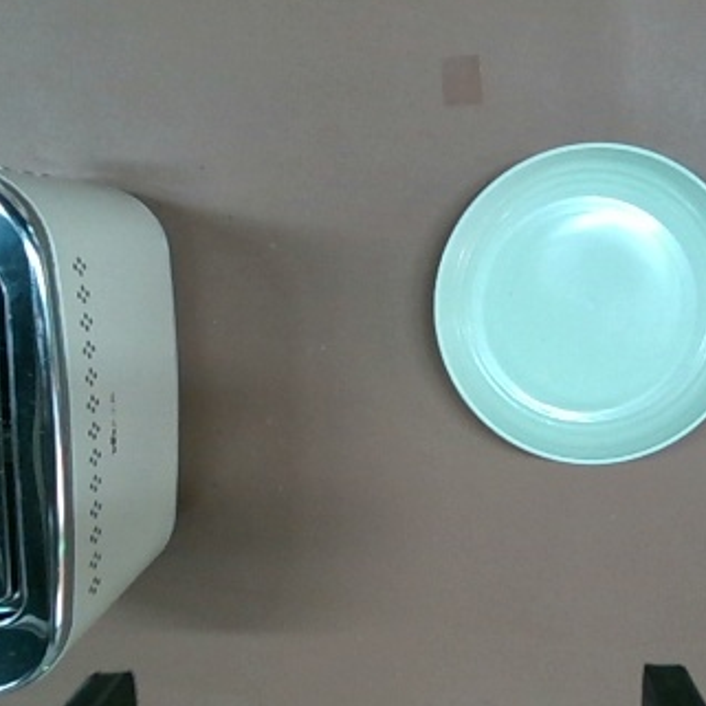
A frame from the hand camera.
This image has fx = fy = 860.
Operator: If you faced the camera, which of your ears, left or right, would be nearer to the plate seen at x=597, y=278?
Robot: Left
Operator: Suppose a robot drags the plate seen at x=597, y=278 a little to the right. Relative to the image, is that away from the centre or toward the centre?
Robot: Away from the centre
